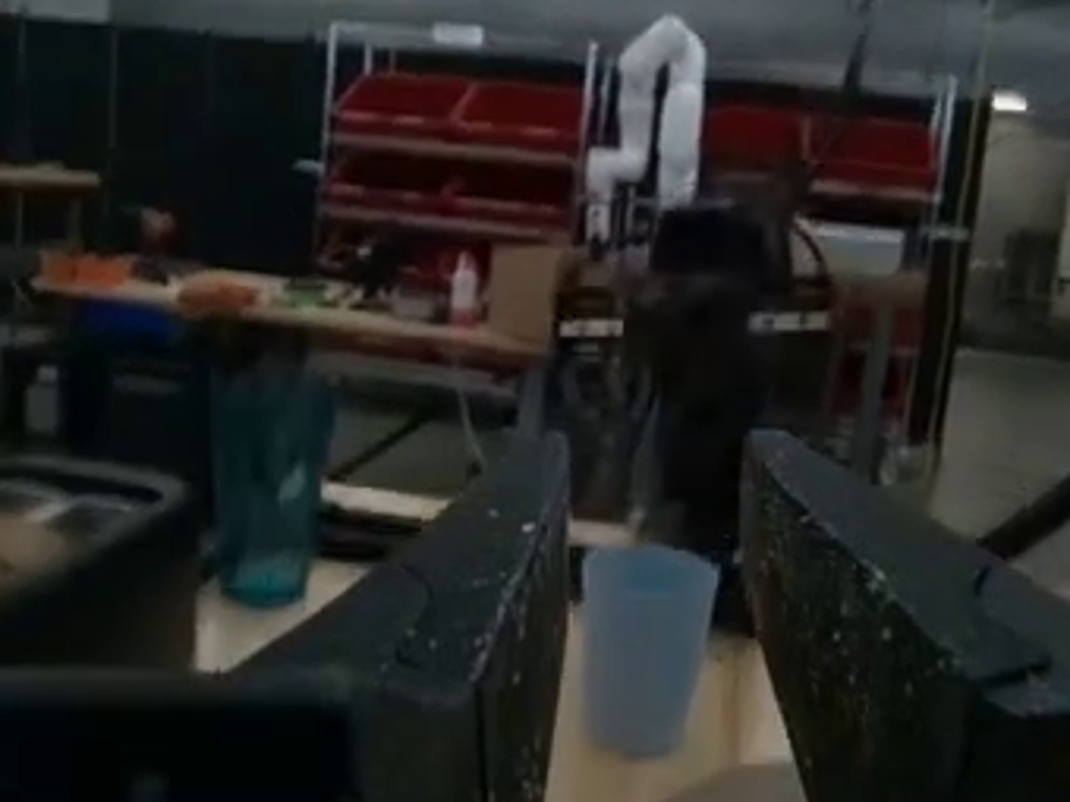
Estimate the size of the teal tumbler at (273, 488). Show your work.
Real size ≈ 17.5 cm
Opposite edges: (273, 360), (273, 605)
Size in pixels = 605 − 360 = 245 px
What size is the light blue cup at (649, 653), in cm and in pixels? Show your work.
Real size ≈ 11.5 cm
Opposite edges: (649, 548), (649, 756)
Size in pixels = 756 − 548 = 208 px
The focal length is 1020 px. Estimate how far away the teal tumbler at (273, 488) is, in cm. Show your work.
Depth = focal length × real size ÷ size in pixels = 1020 × 17.5 ÷ 245 = 72.9 cm
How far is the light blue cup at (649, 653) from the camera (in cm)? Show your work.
Depth = focal length × real size ÷ size in pixels = 1020 × 11.5 ÷ 208 = 56.4 cm
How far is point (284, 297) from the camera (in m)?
3.02
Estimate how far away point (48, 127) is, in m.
4.21
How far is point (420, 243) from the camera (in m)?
3.59
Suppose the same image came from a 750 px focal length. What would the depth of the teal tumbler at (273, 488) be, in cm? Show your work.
Depth = focal length × real size ÷ size in pixels = 750 × 17.5 ÷ 245 = 53.6 cm
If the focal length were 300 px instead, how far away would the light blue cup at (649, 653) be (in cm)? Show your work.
Depth = focal length × real size ÷ size in pixels = 300 × 11.5 ÷ 208 = 16.6 cm
